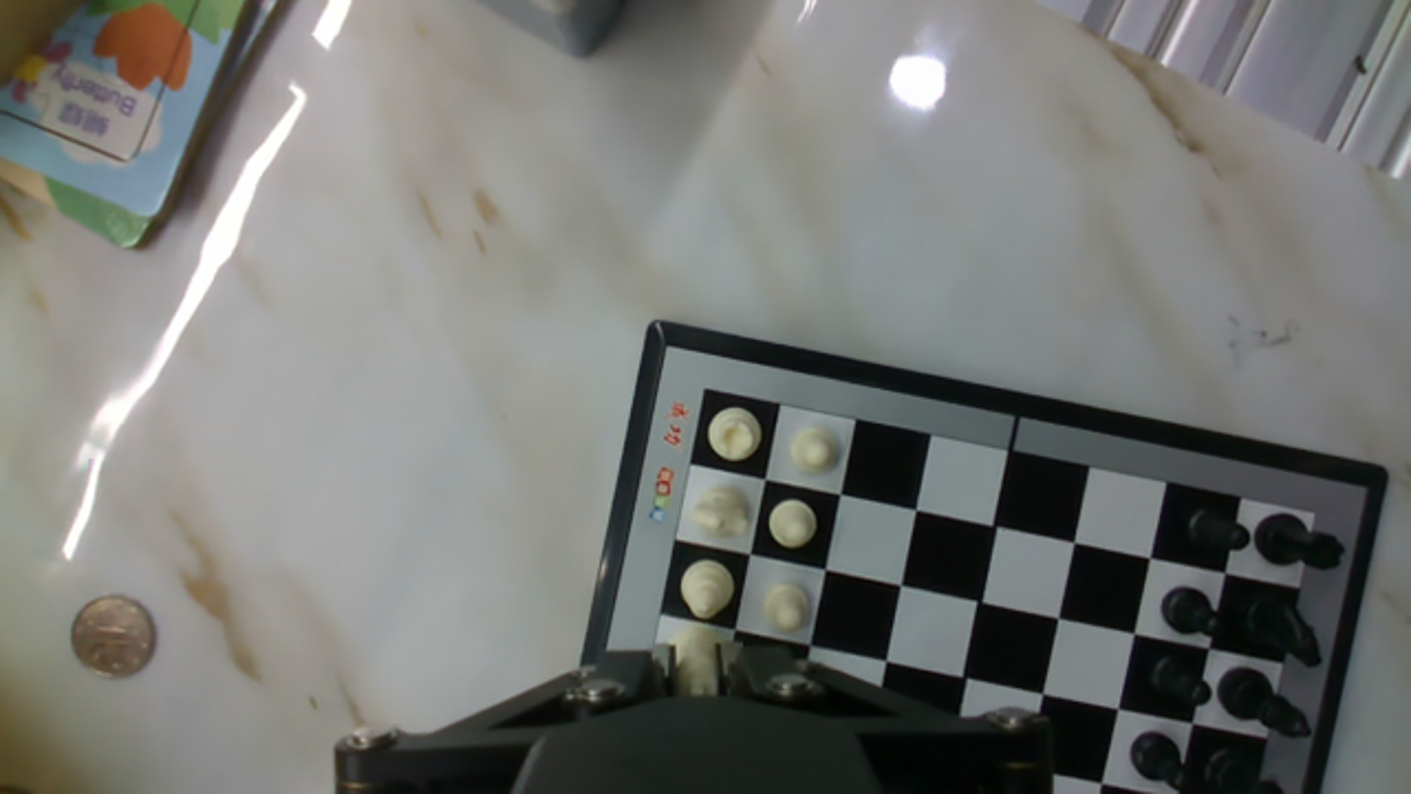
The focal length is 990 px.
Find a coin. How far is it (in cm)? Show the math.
Pixel: (111, 636)
Opposite edges: (71, 636), (155, 636)
Span in the image = 155 - 71 = 84 px
Actual span ≈ 2.6 cm
Distance = focal length × actual span / span in the image = 990 × 2.6 / 84 = 30.6 cm
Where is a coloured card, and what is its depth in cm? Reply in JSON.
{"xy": [100, 89], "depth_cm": 28.8}
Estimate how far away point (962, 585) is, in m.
0.29
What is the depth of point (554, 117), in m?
0.30
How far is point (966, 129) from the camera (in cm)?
30.2
